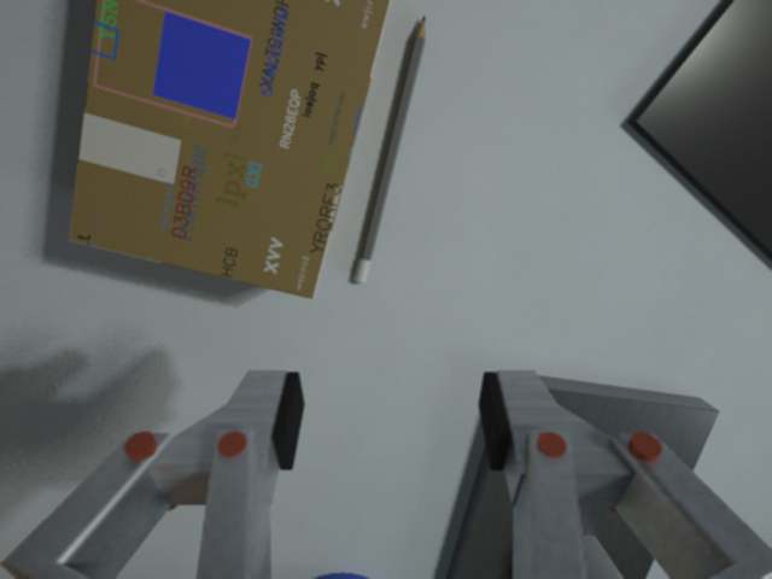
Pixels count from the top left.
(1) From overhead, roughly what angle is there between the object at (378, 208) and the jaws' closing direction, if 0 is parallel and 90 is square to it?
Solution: 75°.
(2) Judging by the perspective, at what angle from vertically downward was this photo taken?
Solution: 18°.
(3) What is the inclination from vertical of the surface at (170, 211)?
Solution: 90°.
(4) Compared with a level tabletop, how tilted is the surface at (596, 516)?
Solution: 0°.
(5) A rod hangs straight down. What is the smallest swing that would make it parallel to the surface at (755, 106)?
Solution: 90°.
